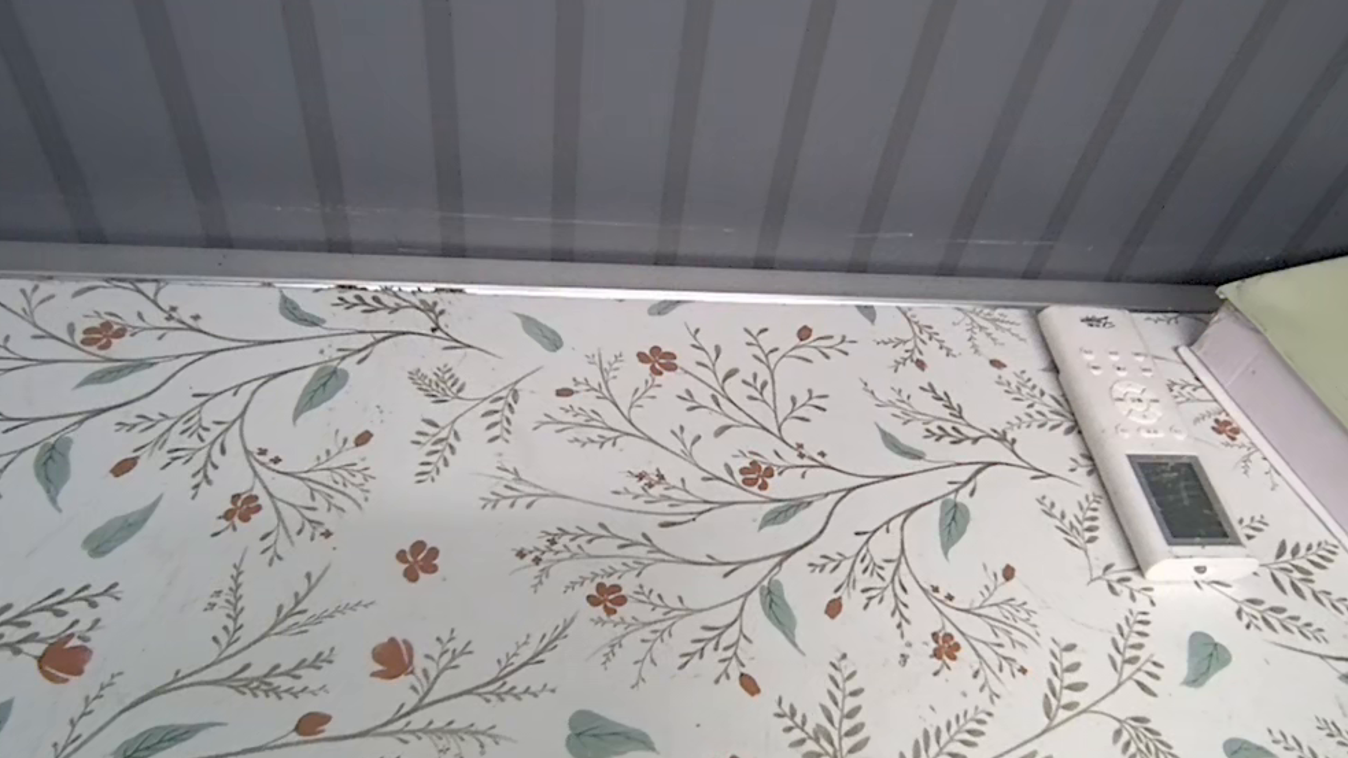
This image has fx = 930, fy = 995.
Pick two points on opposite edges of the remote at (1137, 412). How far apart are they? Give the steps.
Real size ≈ 15.2 cm
Edges: (1096, 308), (1204, 581)
Size in pixels = √((1204 - 1096)² + (581 - 308)²) = 294 px
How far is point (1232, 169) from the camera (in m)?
0.532
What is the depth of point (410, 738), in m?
0.320
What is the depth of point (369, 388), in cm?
40.4
